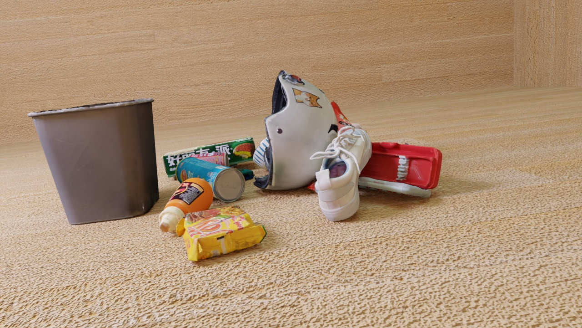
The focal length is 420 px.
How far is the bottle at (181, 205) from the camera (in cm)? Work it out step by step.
Edge pixels: (159, 224), (211, 186)
Actual size parallel to the image plane ≈ 11.1 cm
Size in pixels = √((211 − 159)² + (224 − 186)²) = 64 px
Distance from the camera = focal length × actual size ÷ size in pixels = 420 × 11.1 ÷ 64 = 72.8 cm
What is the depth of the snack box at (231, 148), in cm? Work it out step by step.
Edge pixels: (164, 165), (255, 148)
Actual size parallel to the image plane ≈ 25.0 cm
Size in pixels = √((255 − 164)² + (165 − 148)²) = 93 px
Distance from the camera = focal length × actual size ÷ size in pixels = 420 × 25.0 ÷ 93 = 112.9 cm
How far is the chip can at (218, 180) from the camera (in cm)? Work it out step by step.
Edge pixels: (178, 163), (243, 191)
Actual size parallel to the image plane ≈ 15.1 cm
Size in pixels = √((243 − 178)² + (191 − 163)²) = 71 px
Distance from the camera = focal length × actual size ÷ size in pixels = 420 × 15.1 ÷ 71 = 89.3 cm
